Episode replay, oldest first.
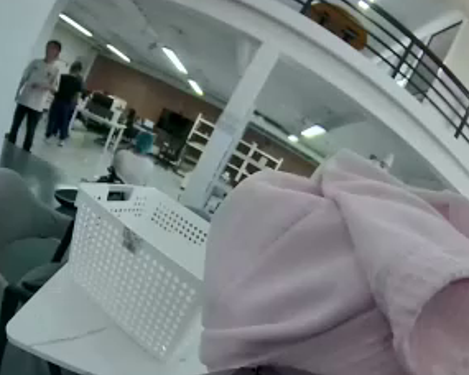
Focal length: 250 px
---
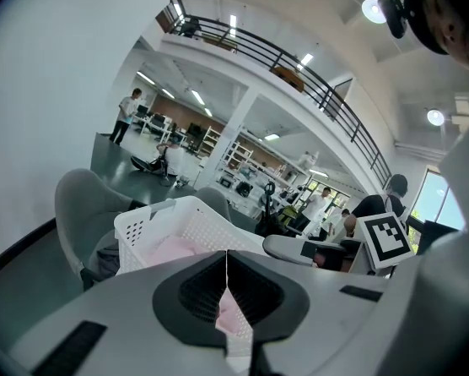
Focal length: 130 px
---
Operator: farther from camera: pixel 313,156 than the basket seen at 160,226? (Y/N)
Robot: Y.
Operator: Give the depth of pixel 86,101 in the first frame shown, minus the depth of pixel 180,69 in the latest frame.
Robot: 9.1 feet.
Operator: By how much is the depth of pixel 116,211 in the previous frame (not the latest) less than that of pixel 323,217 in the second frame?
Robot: 12.2 feet.
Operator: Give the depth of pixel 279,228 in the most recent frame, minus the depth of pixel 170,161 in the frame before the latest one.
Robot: -15.0 feet.
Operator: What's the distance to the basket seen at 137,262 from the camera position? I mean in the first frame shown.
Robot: 1.3 feet.
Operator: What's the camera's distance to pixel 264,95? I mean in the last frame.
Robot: 7.0 feet.
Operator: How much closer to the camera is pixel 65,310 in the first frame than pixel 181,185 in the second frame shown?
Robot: 6.5 feet.
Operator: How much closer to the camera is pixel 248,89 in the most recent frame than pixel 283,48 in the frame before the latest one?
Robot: 1.9 feet.
